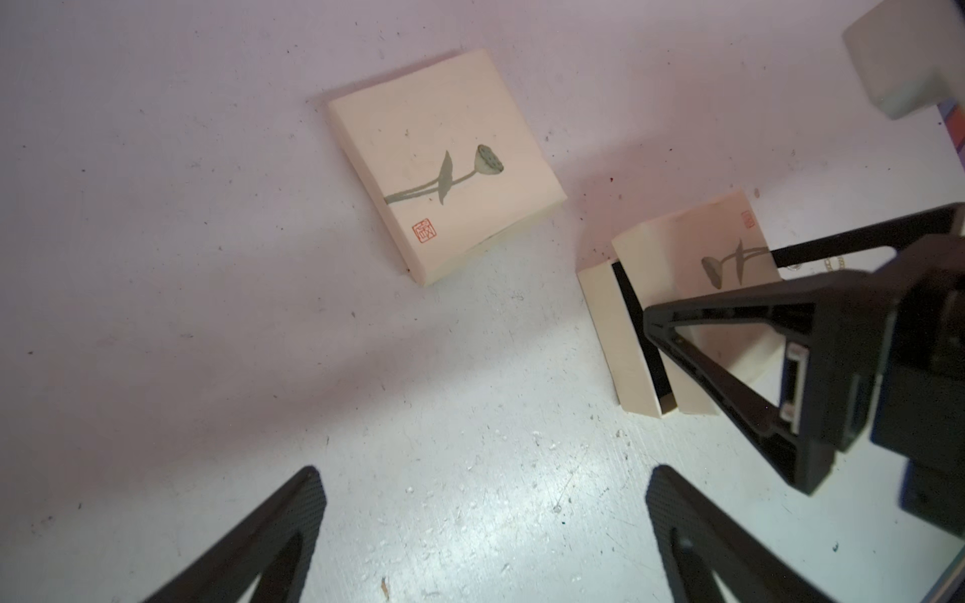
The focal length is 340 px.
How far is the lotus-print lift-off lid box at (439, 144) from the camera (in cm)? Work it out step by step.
Real span ≈ 8.7 cm
Edges: (402, 76), (492, 242)
Span in pixels = √((492 − 402)² + (242 − 76)²) = 189 px
Distance = focal length × real span ÷ span in pixels = 340 × 8.7 ÷ 189 = 15.7 cm
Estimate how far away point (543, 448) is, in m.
0.19
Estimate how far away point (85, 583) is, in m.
0.13
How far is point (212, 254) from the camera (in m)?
0.16
